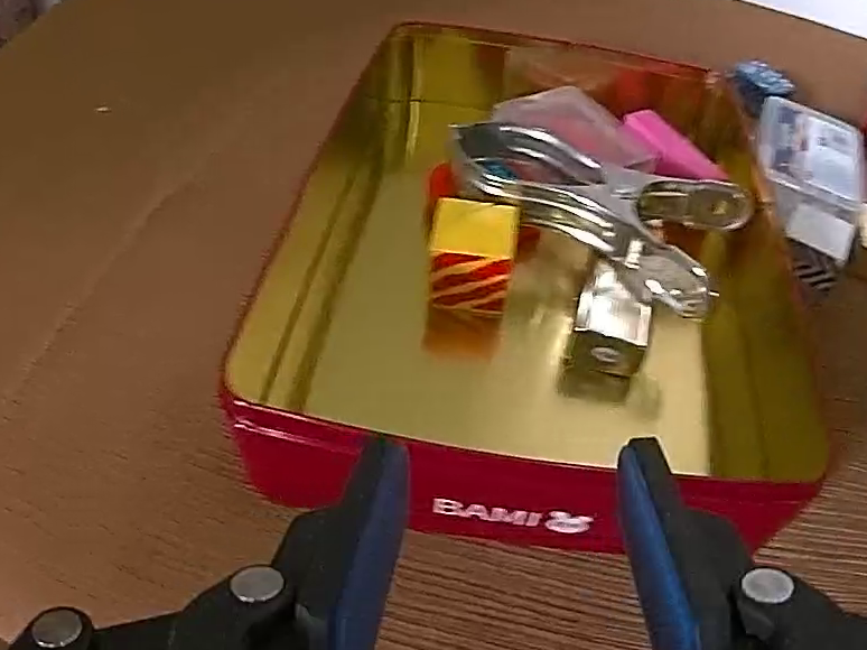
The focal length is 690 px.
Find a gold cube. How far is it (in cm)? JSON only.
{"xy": [607, 353], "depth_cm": 26.1}
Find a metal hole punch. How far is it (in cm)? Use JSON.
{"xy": [590, 196], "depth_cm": 28.0}
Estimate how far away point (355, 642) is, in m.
0.077
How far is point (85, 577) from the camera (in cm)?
18.3
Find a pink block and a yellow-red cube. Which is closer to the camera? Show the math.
Pink block: pixel (674, 146), depth ≈ 31.7 cm
Yellow-red cube: pixel (473, 263), depth ≈ 26.0 cm
Comparison: 26.0 < 31.7
Closer: yellow-red cube
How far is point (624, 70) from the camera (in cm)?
33.2
